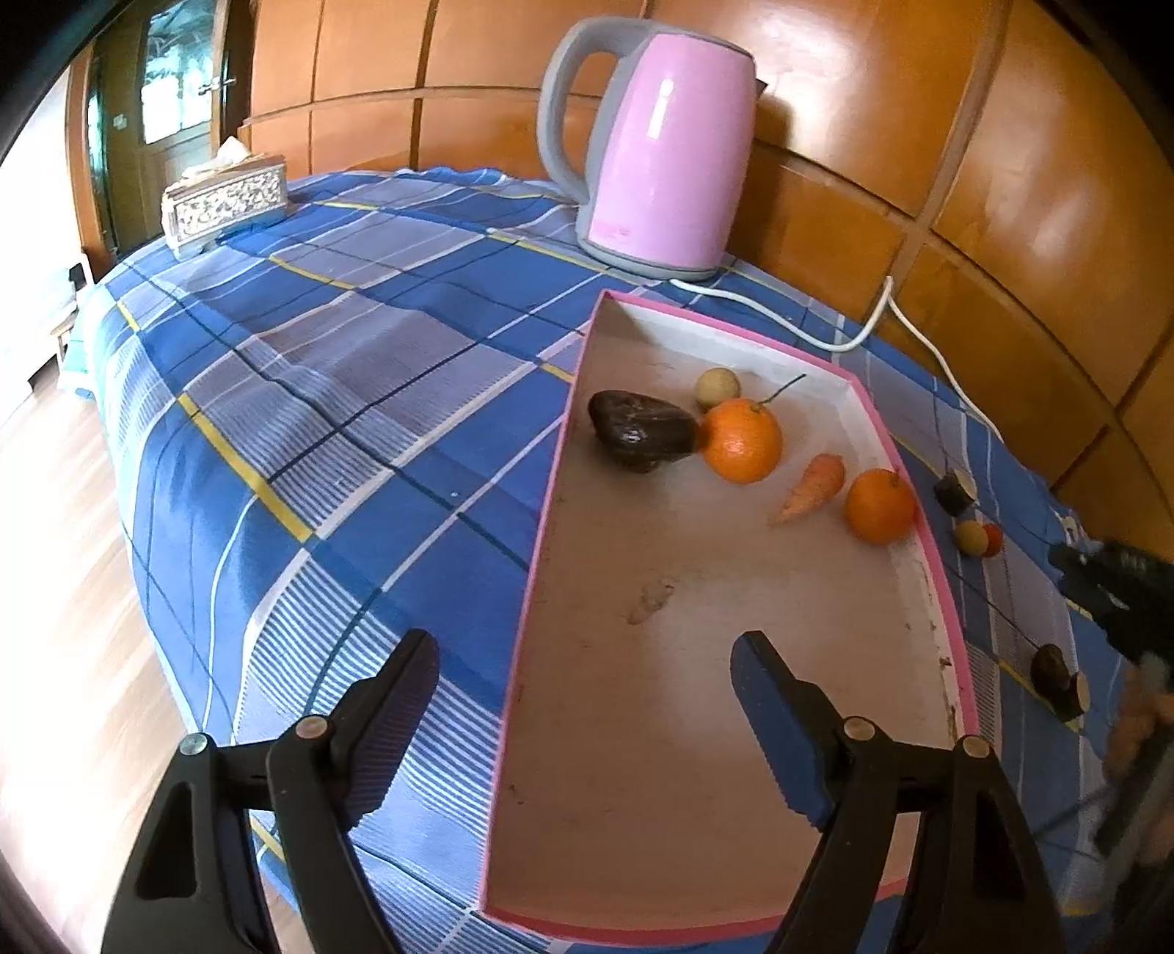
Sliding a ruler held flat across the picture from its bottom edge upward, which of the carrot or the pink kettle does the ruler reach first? The carrot.
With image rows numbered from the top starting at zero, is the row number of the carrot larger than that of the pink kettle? Yes.
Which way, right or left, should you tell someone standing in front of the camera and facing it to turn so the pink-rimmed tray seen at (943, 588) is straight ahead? Left.
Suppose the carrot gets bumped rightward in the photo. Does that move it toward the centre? No.
